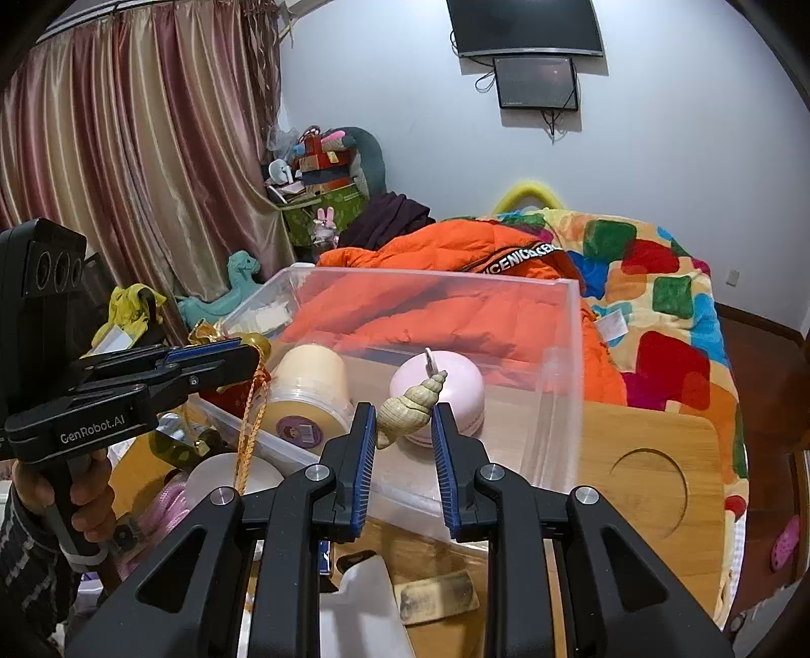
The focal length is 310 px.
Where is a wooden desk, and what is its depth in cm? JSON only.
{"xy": [653, 465], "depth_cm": 14.7}
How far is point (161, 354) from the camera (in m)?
0.149
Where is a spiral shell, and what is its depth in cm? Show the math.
Pixel: (413, 402)
Edge pixels: (402, 394), (421, 428)
Apparent span = sqrt((421 - 402)^2 + (428 - 394)^2) = 39 px
Actual span: about 1.6 cm
Distance = focal length * actual span / apparent span = 310 * 1.6 / 39 = 12.7 cm
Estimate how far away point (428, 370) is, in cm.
18.5
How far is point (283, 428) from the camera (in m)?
0.172
